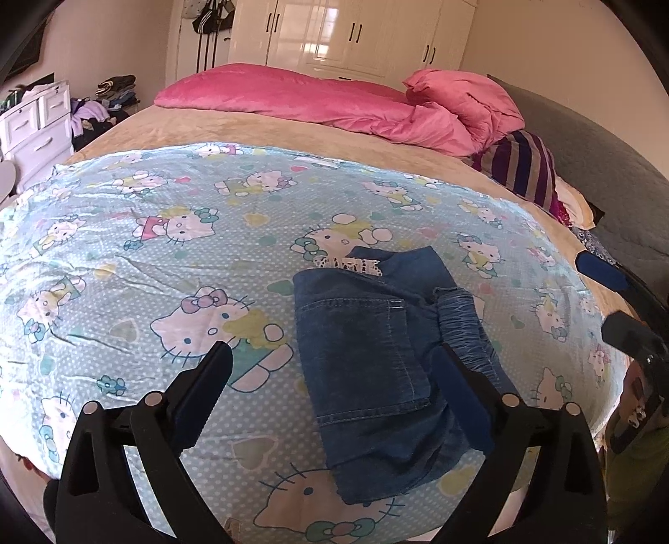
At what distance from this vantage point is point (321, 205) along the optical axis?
0.372 metres

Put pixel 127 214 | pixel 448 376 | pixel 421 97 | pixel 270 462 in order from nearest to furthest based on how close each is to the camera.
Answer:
pixel 448 376
pixel 270 462
pixel 127 214
pixel 421 97

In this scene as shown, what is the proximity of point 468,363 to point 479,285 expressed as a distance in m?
0.195

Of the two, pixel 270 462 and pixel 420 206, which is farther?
pixel 420 206

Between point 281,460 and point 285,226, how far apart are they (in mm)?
265

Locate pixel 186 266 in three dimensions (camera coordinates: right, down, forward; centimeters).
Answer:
(-15.8, -1.0, 24.7)

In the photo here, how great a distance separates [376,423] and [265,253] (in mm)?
212

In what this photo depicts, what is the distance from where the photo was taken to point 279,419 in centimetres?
16.4

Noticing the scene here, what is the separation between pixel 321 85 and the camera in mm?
883

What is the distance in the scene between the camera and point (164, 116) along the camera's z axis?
2.269 ft

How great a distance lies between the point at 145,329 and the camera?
0.185m

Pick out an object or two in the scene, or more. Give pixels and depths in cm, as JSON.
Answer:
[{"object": "bed", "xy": [167, 234], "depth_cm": 27.2}]

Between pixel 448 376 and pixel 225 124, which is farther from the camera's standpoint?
pixel 225 124

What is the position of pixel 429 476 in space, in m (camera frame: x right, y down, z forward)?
(0.061, 0.125, 0.115)

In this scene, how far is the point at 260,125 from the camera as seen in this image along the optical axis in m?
0.663

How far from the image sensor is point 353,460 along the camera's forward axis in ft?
0.413

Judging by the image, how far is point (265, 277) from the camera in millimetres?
259

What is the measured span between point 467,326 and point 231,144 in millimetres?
537
